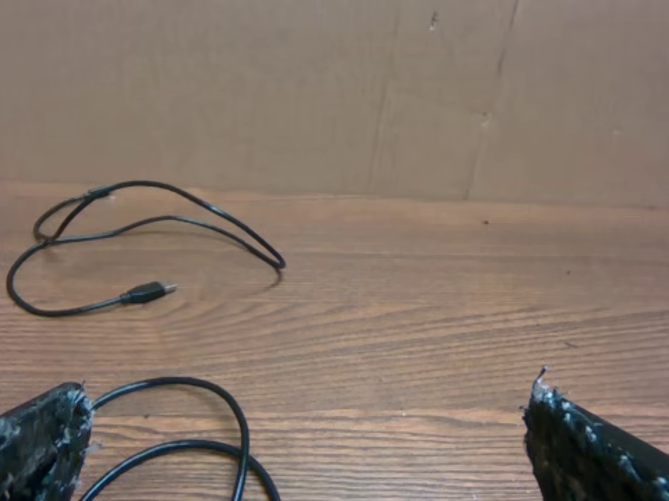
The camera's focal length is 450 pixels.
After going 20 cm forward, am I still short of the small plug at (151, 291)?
Yep
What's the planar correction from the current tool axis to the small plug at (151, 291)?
Left by 14.1 cm, down by 13.1 cm
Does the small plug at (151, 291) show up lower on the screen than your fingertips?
Nope
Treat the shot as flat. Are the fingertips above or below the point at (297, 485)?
Above
